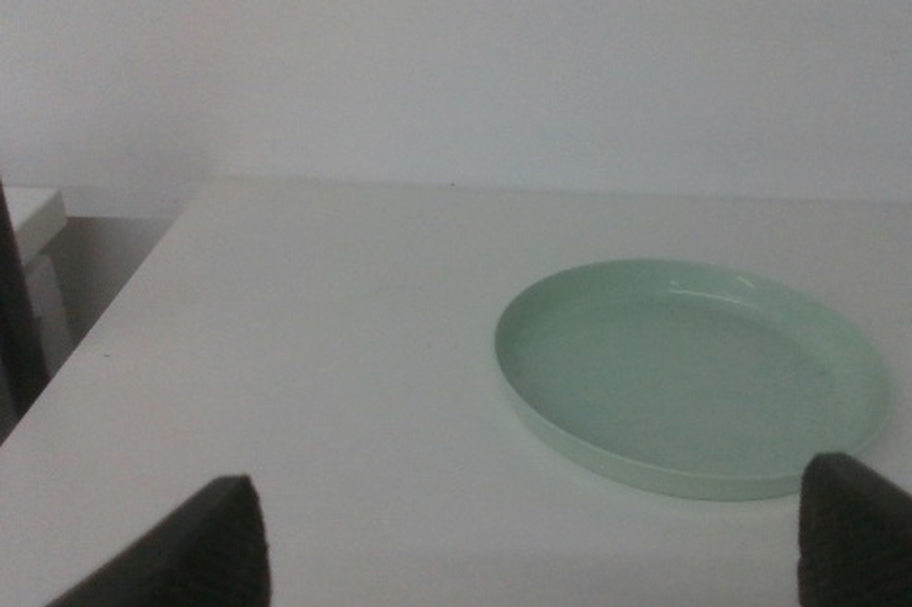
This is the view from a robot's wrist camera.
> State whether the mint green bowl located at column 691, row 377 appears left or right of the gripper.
Right
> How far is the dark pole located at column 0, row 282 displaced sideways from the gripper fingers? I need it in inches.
9.2 in to the left
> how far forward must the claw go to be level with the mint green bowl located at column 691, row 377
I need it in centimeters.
28.5 cm
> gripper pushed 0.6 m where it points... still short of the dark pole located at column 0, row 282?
No
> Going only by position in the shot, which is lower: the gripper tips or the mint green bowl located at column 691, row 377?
The gripper tips
